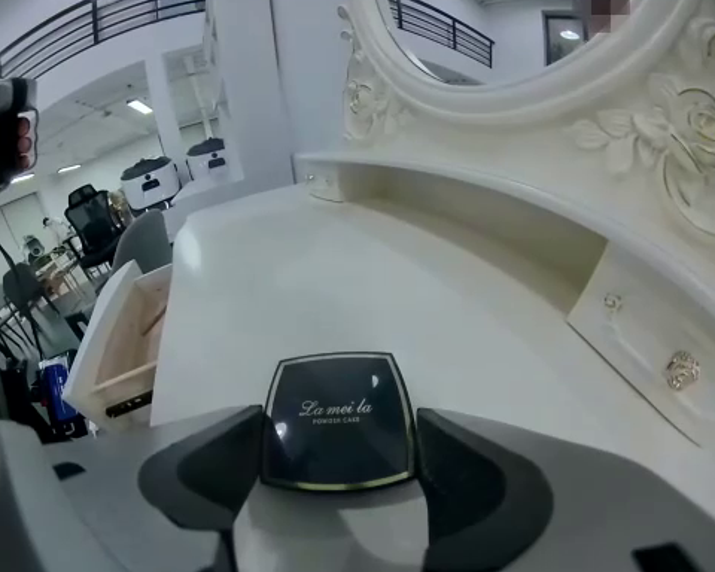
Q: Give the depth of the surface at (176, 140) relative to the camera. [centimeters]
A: About 195 cm from the camera.
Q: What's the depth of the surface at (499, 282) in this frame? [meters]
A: I'd say 0.20 m.
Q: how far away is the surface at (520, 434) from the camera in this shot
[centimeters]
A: Maybe 6 cm.
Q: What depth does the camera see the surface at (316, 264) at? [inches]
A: 9 in from the camera.
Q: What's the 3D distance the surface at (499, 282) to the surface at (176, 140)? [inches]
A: They're about 132 in apart.
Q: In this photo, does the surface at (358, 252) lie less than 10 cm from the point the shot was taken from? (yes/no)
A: No.
